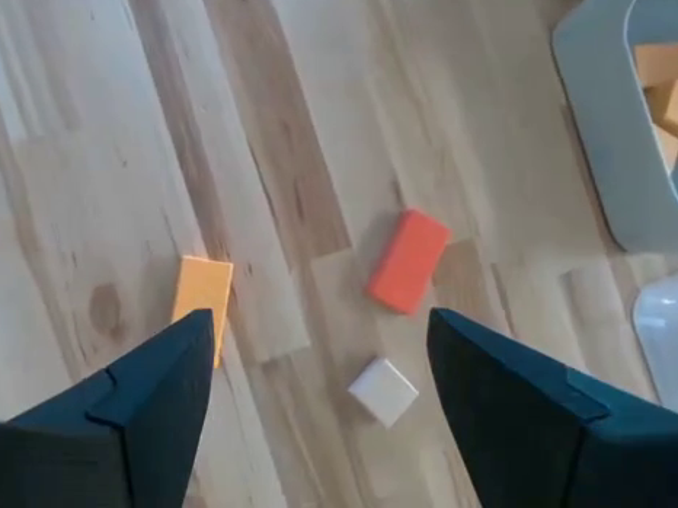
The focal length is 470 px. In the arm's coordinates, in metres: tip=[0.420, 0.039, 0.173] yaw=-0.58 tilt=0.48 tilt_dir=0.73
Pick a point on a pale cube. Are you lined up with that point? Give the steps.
Pale cube: at (383, 392)
Spot straight below the gripper: (258, 307)
Gap right in the picture ≈ 0.076 m
Gap up in the picture ≈ -0.051 m
Picture right, in the arm's axes = (cos(yaw), sin(yaw)) = (cos(-0.58), sin(-0.58)) = (0.836, -0.548)
Picture up, in the arm's axes = (-sin(yaw), cos(yaw)) = (0.548, 0.836)
Move = gap right · picture right + gap up · picture up = 0.076 · (0.836, -0.548) + (-0.051) · (0.548, 0.836) = (0.036, -0.084) m
Goal = tip + move = (0.420, 0.039) + (0.036, -0.084) = (0.456, -0.045) m
Length of the move = √(0.036² + (-0.084)²) = 0.091 m
Lined up (within 0.02 m)? 0.091 ≥ 0.02, so no
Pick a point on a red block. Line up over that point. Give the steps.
Red block: at (406, 261)
Spot straight below the gripper: (258, 307)
Gap right in the picture ≈ 0.090 m
Gap up in the picture ≈ 0.029 m
Picture right, in the arm's axes = (cos(yaw), sin(yaw)) = (cos(-0.58), sin(-0.58)) = (0.836, -0.548)
Picture up, in the arm's axes = (-sin(yaw), cos(yaw)) = (0.548, 0.836)
Move = gap right · picture right + gap up · picture up = 0.090 · (0.836, -0.548) + 0.029 · (0.548, 0.836) = (0.091, -0.025) m
Goal = tip + move = (0.420, 0.039) + (0.091, -0.025) = (0.511, 0.014) m
Length of the move = √(0.091² + (-0.025)²) = 0.094 m
Lined up to begin with (within 0.02 m)? 0.094 ≥ 0.02, so no
